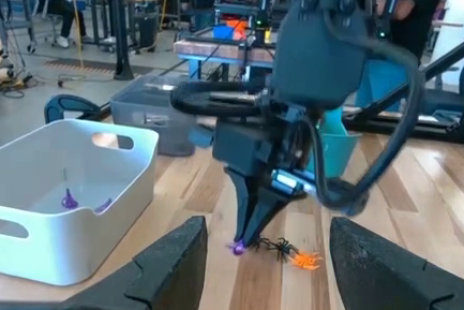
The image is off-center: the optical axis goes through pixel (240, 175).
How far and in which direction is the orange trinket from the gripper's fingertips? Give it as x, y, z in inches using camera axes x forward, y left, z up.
(9.7, -2.3, -2.7)

